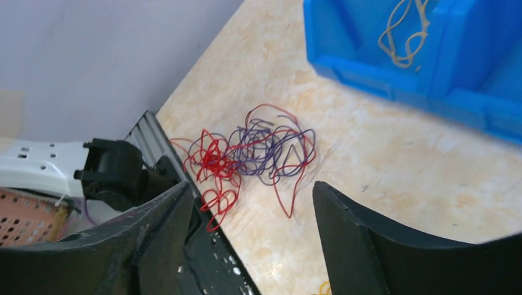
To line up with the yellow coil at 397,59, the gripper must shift right.
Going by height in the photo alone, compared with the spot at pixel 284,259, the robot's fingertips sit higher.
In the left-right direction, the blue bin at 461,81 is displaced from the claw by 0.169 m to the right.
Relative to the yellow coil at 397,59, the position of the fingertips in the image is lower.
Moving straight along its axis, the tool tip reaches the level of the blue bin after 0.102 m.
